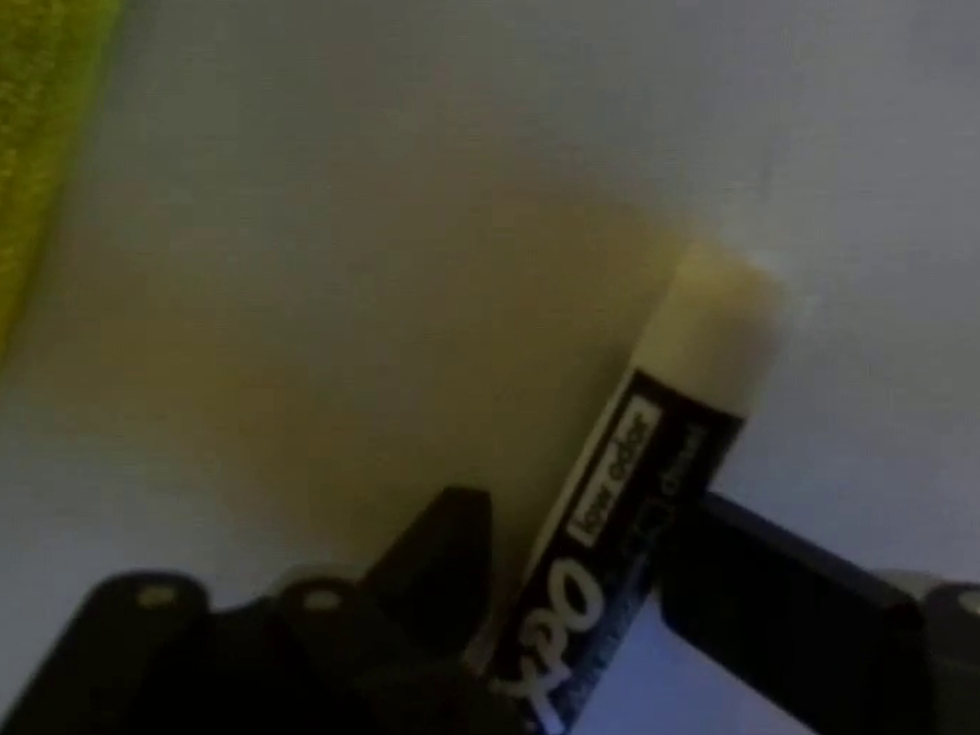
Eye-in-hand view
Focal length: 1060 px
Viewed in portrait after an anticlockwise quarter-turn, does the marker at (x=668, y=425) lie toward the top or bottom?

Top.

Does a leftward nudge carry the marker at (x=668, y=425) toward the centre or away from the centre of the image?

Toward the centre.

